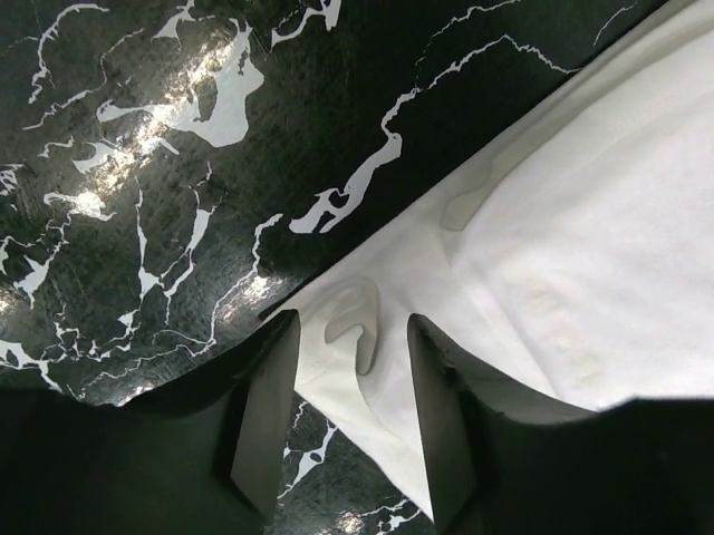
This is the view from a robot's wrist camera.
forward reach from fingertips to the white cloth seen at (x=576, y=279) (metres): 0.033
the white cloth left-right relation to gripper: right
